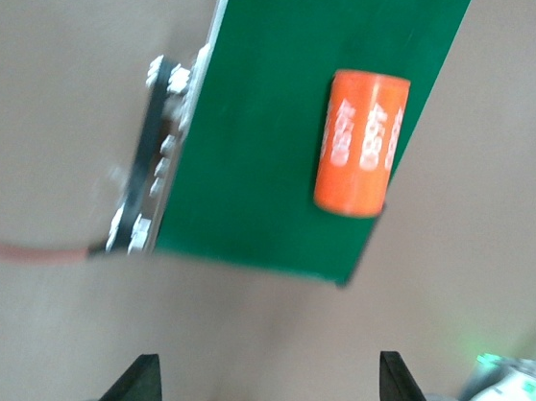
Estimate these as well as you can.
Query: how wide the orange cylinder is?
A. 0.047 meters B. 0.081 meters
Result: A. 0.047 meters
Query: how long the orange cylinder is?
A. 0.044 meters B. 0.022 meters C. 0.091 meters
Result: C. 0.091 meters
